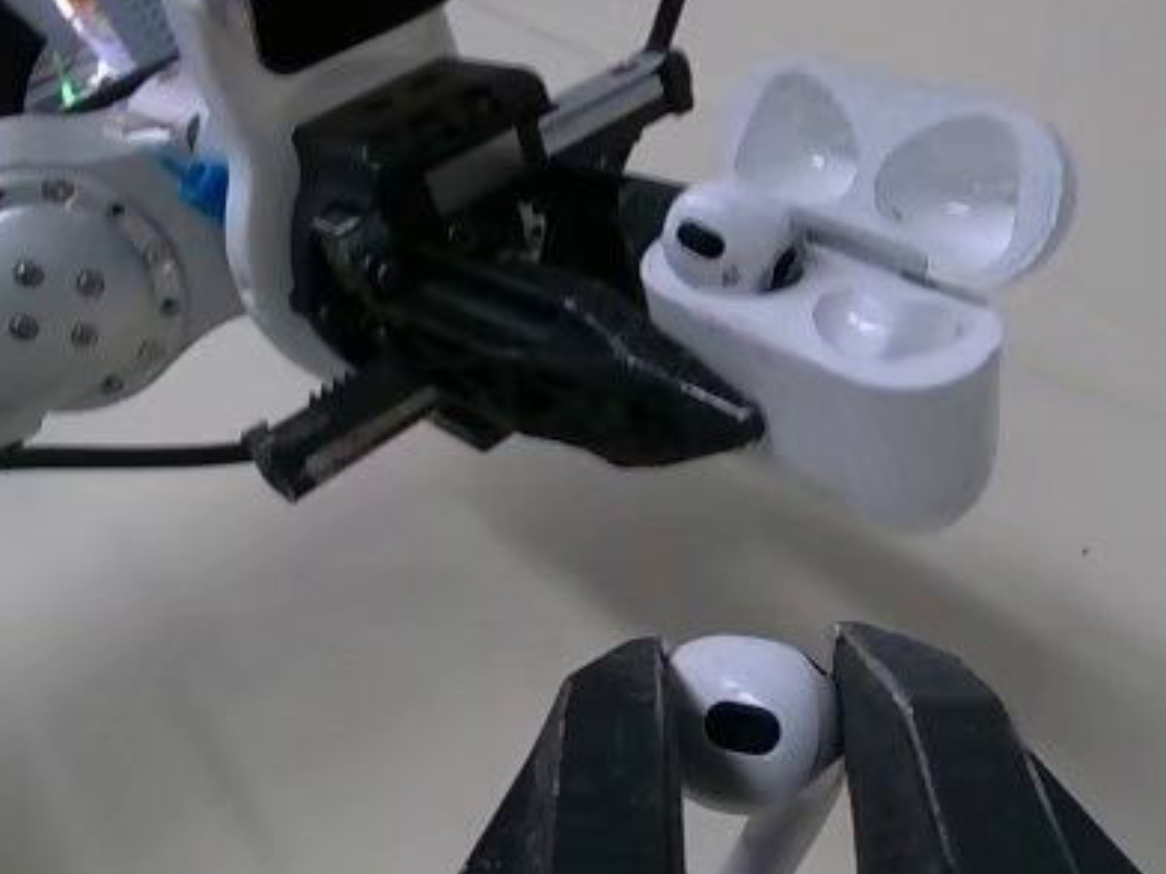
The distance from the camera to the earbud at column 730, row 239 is 16.5 centimeters.
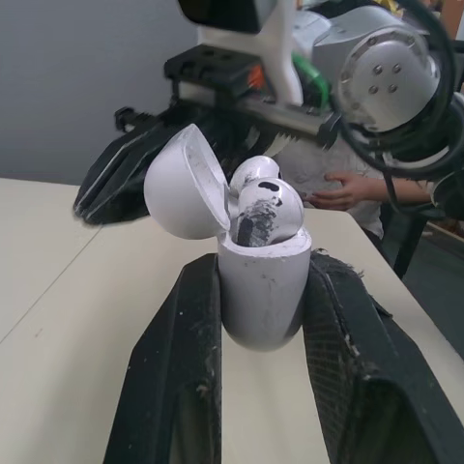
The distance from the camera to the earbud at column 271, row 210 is 7.9 centimeters.
